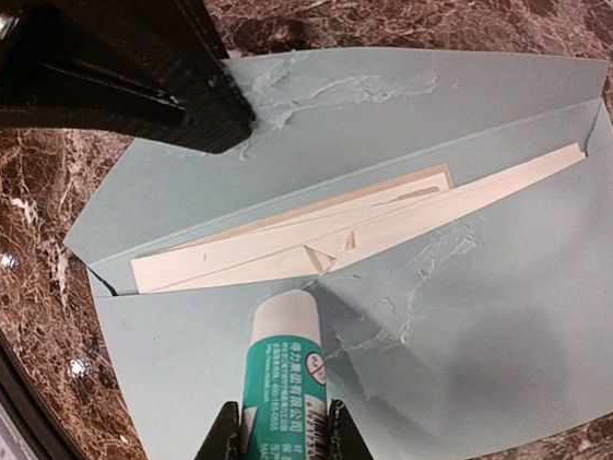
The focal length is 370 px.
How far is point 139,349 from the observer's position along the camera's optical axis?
146 millimetres

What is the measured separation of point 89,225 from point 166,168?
0.171ft

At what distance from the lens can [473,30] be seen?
0.361ft

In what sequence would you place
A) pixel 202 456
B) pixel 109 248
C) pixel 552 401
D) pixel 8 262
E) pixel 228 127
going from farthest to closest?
1. pixel 8 262
2. pixel 109 248
3. pixel 552 401
4. pixel 228 127
5. pixel 202 456

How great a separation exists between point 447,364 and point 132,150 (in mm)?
121

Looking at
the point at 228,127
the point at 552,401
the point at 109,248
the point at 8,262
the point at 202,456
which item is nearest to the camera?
the point at 202,456

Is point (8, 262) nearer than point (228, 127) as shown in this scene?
No

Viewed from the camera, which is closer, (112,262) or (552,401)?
(552,401)

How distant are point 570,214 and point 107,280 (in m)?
0.183

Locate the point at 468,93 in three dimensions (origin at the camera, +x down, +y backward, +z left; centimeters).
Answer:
(-3.9, -9.6, -4.7)

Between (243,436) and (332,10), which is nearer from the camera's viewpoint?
(243,436)

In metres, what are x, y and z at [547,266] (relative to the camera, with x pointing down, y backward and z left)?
(0.012, -0.106, -0.080)

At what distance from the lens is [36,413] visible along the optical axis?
171 millimetres

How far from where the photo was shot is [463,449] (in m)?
0.114

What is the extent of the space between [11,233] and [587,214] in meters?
0.272

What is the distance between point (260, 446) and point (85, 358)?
0.131 metres

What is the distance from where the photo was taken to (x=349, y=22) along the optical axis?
12.1 centimetres

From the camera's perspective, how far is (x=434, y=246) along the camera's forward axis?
0.114 m

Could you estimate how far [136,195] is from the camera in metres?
0.117

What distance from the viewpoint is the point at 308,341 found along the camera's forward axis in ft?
0.328

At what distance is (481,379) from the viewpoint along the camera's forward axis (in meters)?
0.113

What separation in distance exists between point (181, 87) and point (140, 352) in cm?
12.1

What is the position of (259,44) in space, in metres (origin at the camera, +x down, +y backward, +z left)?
(-0.070, -0.129, 0.017)
